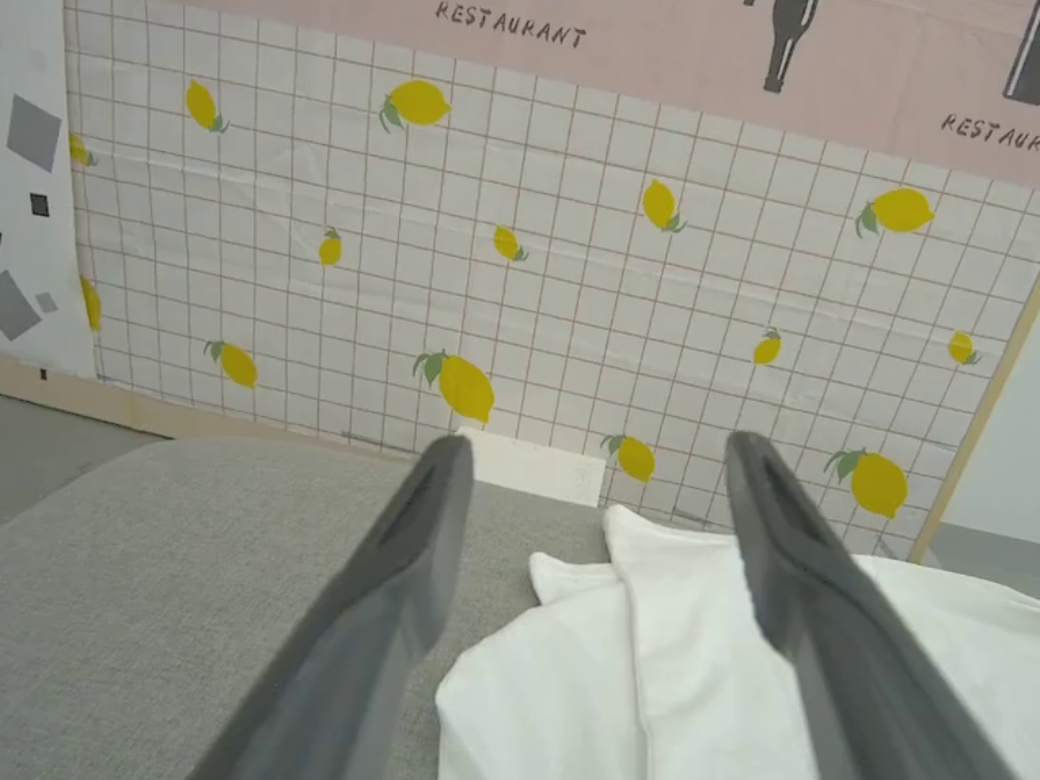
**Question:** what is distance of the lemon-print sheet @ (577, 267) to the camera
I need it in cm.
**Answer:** 87.5 centimetres

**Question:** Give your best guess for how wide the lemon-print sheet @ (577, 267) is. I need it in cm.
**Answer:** 47.1 centimetres

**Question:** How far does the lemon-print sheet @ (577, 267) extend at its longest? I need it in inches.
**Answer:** 50.0 inches

